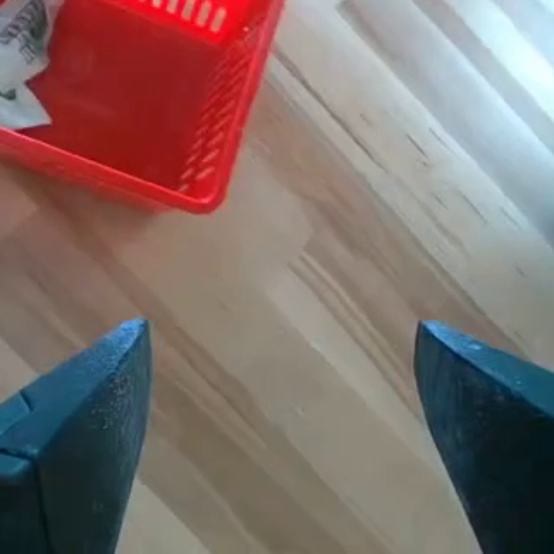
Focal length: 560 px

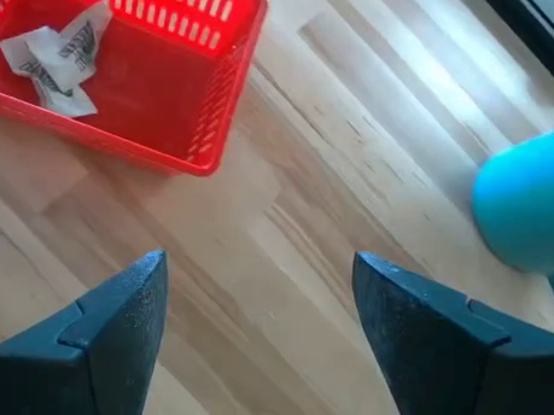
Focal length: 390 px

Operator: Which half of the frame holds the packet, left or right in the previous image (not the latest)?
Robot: Left
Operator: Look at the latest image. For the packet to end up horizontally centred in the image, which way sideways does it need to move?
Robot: Right
